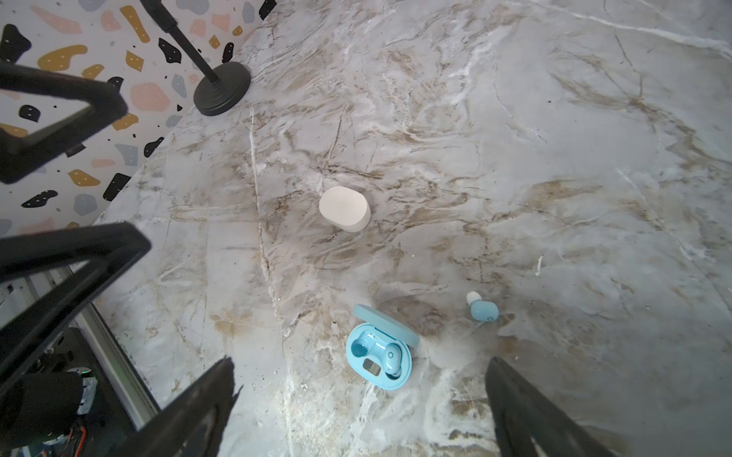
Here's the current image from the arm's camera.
Q1. What's the distance between the gripper's fingertips and the light blue earbud at pixel (484,310)? Use cm.
A1. About 15.9 centimetres

Q2. sideways offset the blue charging case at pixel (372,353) vs gripper
Use cm.
A2. Right: 0.9 centimetres

Q3. Moving forward 20 centimetres along where it's aimed, does the hand stay short of the blue charging case? Answer yes or no.
A3. No

